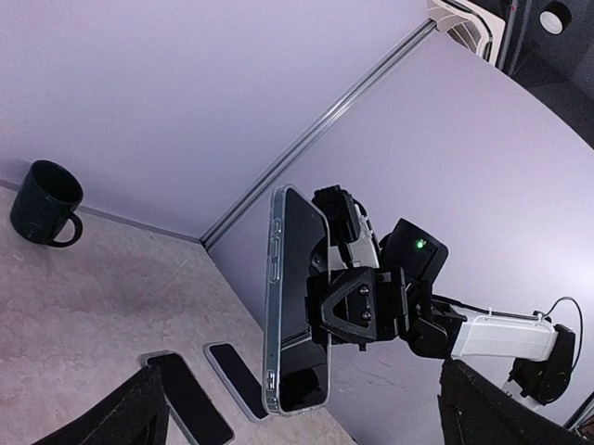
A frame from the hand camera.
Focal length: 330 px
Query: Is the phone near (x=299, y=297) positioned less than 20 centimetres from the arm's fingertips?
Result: yes
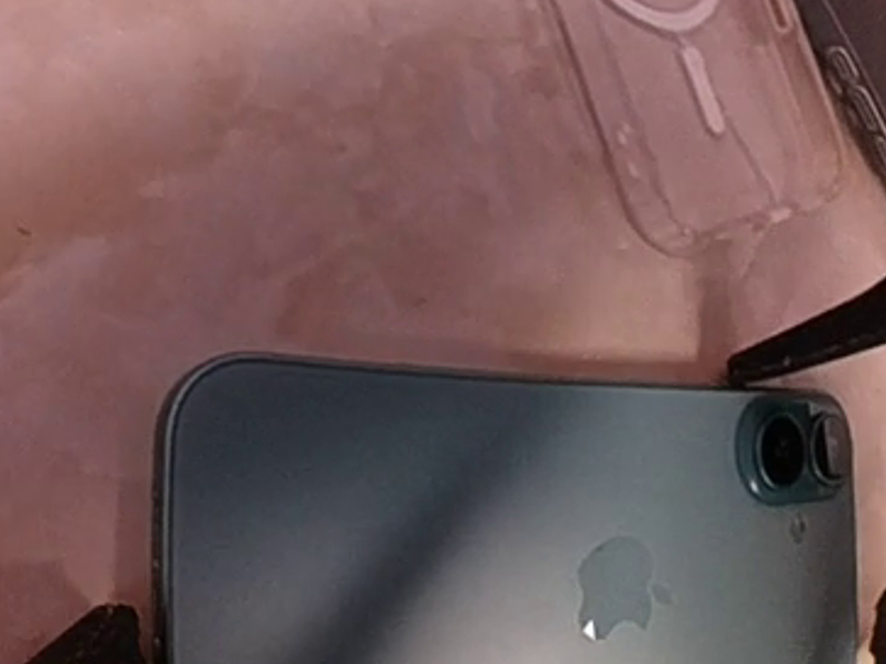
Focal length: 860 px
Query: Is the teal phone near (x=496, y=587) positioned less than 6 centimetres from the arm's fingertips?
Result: yes
